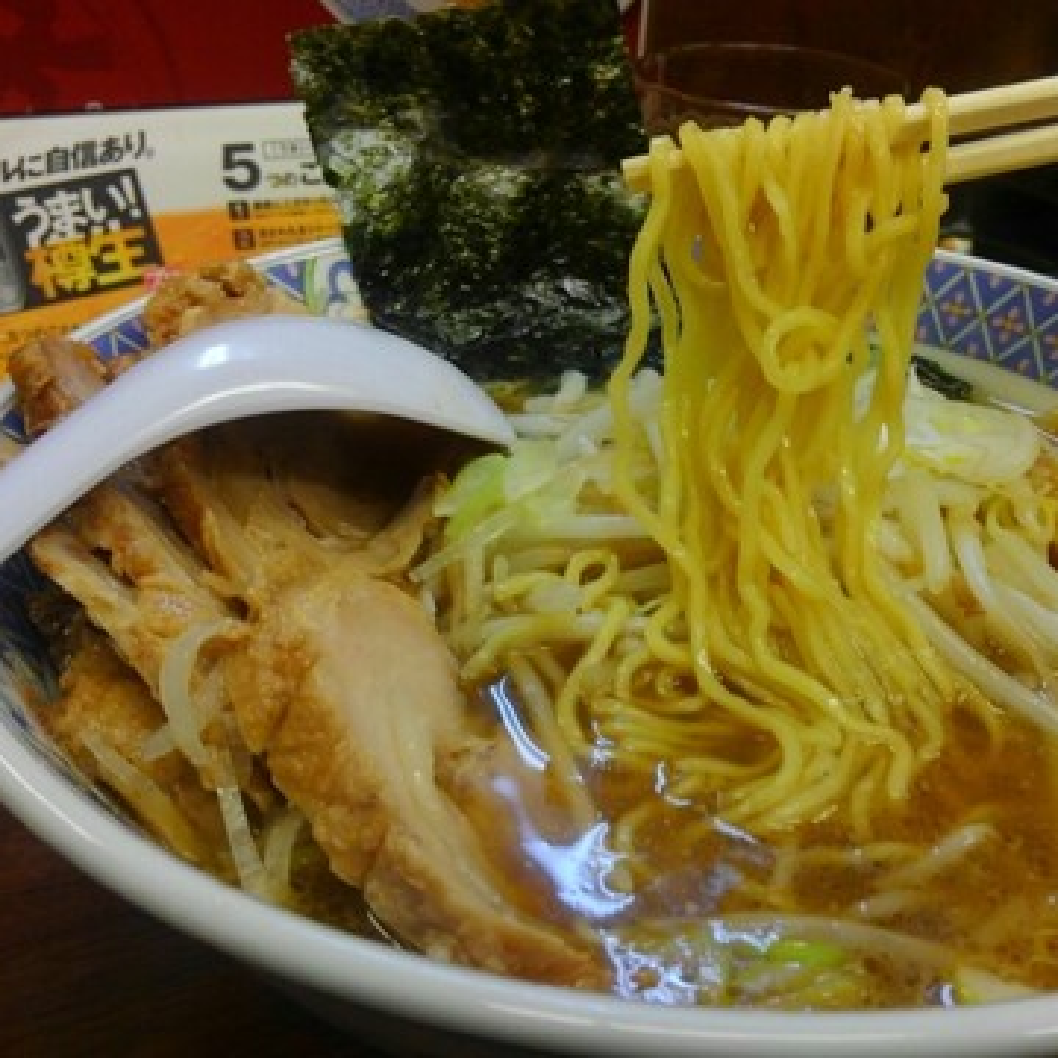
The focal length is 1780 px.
what is distance of the chashu pork slice located at column 389, row 771 to the camera
Report lengths in millimeters. Answer in a sentence.
It's roughly 228 mm from the lens.

What's nearer the camera in this picture, the surface at column 45, row 301 or the surface at column 639, row 695? Answer in a sentence.
The surface at column 639, row 695 is closest.

what is distance of the paper menu card to the camera
Report lengths in millimeters. Tell me briefly.
Maybe 362 mm.

